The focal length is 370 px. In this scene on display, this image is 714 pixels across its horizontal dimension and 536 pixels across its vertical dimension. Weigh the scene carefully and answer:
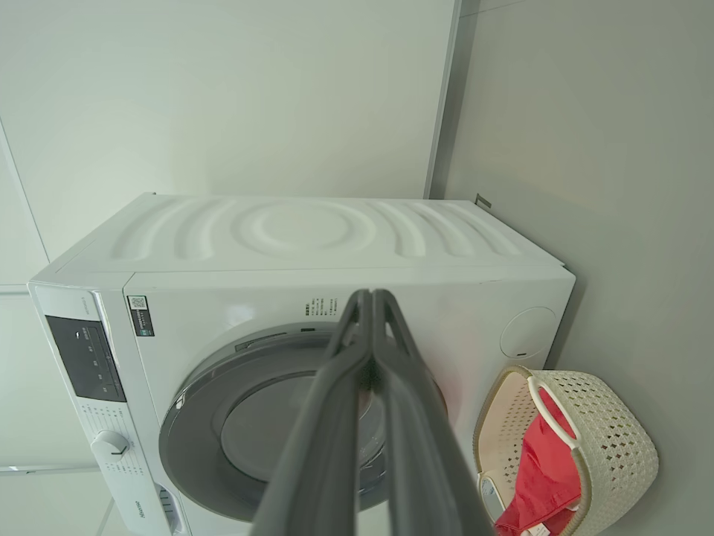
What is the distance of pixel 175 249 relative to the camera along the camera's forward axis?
623mm

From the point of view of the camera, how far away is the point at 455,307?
1.900 ft

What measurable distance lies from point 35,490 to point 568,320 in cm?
192.7

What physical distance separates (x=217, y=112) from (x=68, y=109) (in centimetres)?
38.0

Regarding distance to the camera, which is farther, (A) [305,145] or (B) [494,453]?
(A) [305,145]

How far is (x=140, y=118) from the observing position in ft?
3.241

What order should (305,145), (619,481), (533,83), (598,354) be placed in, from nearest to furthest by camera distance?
(619,481)
(598,354)
(533,83)
(305,145)

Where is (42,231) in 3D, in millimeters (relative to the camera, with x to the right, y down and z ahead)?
(-936, -108, 1056)

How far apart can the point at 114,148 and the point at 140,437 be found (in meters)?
0.801

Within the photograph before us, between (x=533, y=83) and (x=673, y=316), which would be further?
(x=533, y=83)

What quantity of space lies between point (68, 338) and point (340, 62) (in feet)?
2.937

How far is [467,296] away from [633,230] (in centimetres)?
25.9

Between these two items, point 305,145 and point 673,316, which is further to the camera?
point 305,145

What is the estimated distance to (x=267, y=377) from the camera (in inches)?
21.75

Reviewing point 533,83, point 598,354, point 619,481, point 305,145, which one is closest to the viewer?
point 619,481

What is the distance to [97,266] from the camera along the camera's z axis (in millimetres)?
546

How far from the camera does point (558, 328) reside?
0.657m

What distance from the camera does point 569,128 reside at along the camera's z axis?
0.683 meters

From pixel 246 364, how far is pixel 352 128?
78.8 cm

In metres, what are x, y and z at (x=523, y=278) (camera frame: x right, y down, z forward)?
(0.270, 0.016, 0.583)

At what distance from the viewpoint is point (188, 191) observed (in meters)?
1.073

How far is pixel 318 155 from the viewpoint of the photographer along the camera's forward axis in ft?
3.590

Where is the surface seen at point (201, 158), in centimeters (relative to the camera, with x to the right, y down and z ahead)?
(-44.6, -31.2, 105.1)
